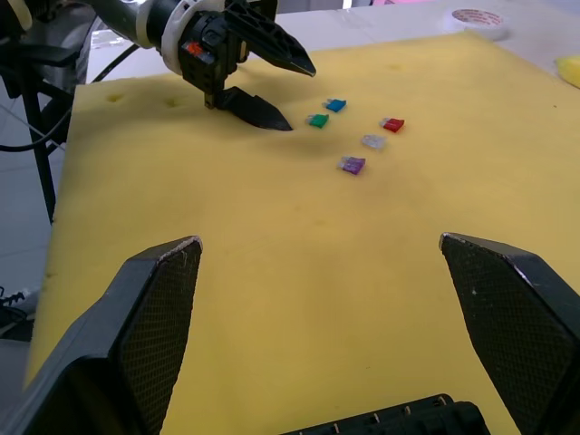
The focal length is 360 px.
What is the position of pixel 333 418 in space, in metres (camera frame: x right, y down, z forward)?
(0.018, 0.085, 0.150)

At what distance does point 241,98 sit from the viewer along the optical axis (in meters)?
0.33

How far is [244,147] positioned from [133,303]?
9.34 inches

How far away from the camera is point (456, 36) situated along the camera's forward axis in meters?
0.51

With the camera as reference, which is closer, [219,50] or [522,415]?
[522,415]

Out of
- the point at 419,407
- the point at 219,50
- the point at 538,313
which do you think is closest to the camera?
the point at 538,313

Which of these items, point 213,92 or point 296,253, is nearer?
point 296,253

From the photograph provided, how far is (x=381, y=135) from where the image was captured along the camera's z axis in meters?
0.31

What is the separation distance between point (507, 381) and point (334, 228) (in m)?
0.16

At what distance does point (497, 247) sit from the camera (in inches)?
3.26

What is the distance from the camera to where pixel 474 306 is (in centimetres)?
8.9

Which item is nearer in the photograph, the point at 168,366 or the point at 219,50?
the point at 168,366

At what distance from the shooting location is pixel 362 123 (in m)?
0.33

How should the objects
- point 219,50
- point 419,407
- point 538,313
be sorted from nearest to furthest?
point 538,313
point 419,407
point 219,50

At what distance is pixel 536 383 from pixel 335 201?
0.19m

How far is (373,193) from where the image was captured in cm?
25.6

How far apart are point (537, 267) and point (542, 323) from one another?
13 mm

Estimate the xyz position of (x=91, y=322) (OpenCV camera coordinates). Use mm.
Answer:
(-34, 18, 60)

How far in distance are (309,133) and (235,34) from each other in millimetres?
97

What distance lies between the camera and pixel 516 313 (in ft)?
0.23

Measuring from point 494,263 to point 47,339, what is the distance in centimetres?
20.8

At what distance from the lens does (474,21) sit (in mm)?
573

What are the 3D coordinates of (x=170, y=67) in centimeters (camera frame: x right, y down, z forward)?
(-10.3, -12.6, 30.1)
